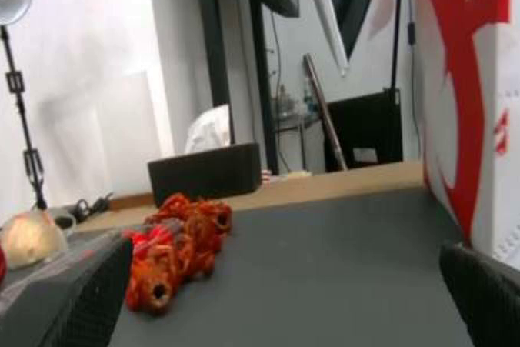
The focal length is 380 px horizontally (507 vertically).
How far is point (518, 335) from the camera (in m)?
0.085
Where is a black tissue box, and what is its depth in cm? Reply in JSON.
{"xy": [227, 171], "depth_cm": 78.1}
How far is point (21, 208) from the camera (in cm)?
111.2
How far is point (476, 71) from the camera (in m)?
0.259
